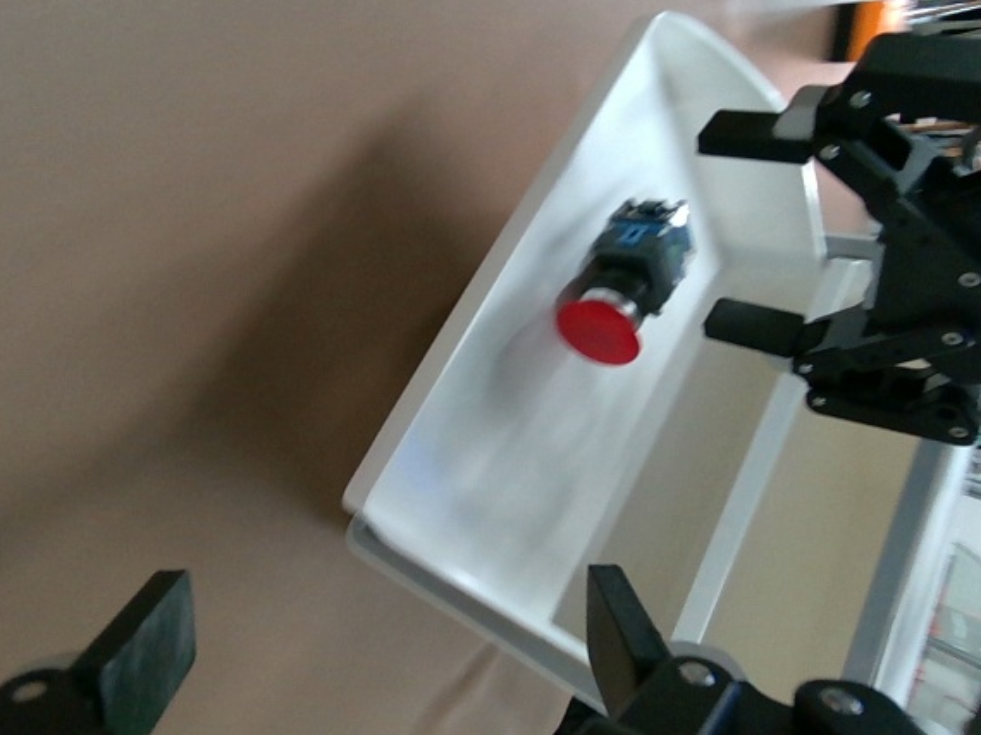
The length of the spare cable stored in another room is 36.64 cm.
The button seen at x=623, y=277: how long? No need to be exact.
Estimated 8 cm.
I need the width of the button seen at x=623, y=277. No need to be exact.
About 4 cm across.
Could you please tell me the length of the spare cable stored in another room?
The spare cable is 36.64 cm long.
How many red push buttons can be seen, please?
One
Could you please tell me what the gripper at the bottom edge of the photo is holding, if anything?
Nothing
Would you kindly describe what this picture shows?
A red push button with a dark body lies in a white bin on a tan surface, with black robotic gripper parts visible at the right and bottom of the view.
